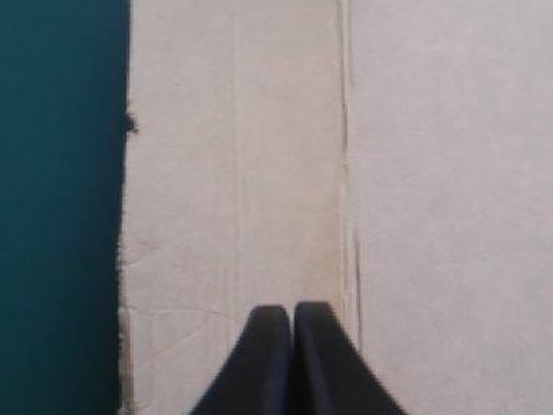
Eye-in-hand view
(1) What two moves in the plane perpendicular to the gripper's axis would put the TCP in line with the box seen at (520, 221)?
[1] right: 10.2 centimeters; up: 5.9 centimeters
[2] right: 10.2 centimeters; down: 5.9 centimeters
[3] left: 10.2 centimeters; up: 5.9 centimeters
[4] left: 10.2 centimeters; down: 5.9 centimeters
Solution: [2] right: 10.2 centimeters; down: 5.9 centimeters
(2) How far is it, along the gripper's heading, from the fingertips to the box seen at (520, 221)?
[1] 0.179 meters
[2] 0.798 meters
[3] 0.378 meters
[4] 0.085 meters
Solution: [1] 0.179 meters
